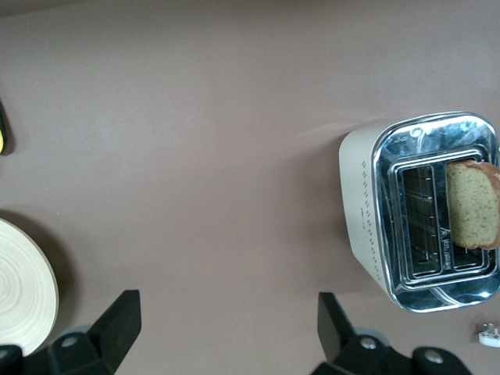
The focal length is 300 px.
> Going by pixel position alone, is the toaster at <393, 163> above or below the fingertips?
above
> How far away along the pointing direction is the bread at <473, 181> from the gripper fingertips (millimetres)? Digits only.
186
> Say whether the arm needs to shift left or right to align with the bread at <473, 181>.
right
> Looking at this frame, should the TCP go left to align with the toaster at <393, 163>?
no
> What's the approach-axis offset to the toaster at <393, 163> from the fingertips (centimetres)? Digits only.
20.2
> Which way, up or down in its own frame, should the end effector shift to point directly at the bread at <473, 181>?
up
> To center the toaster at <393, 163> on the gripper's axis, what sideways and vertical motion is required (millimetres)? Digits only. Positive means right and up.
[181, 67]
